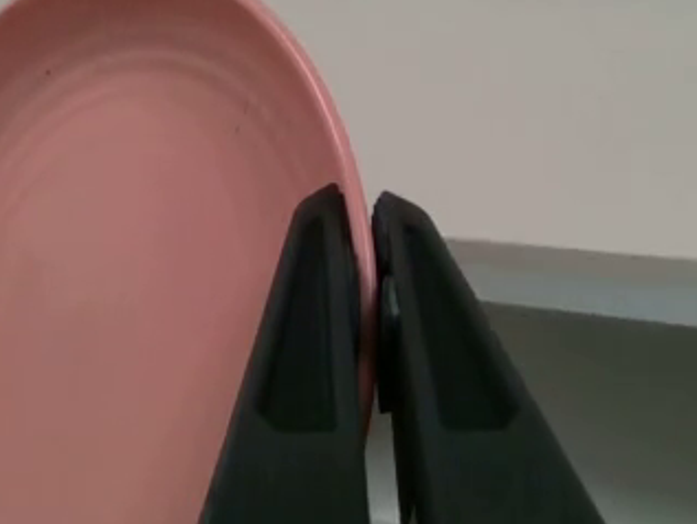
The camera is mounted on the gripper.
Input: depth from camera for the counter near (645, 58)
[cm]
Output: 48.2
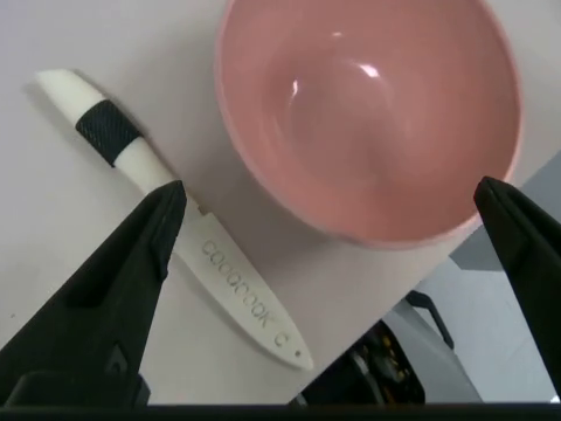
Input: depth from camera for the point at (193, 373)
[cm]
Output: 21.3
